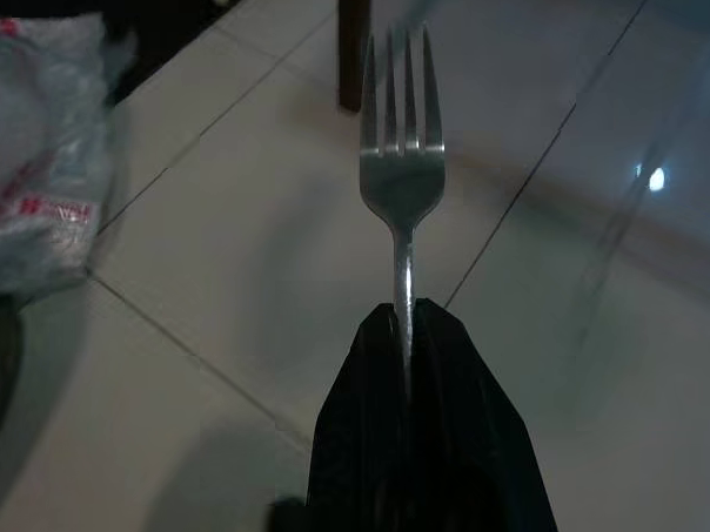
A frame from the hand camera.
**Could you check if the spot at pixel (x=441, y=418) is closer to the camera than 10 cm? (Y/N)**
Y

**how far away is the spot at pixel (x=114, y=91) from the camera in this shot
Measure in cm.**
About 91.1 cm from the camera.

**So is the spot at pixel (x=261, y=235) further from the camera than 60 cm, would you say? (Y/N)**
Y

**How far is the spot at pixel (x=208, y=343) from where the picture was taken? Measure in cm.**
The camera is 77.0 cm from the spot at pixel (x=208, y=343).

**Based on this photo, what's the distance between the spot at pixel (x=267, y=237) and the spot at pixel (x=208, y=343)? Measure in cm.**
About 20.4 cm, straight-line.

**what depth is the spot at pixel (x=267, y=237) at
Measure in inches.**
It's roughly 33.1 in from the lens.

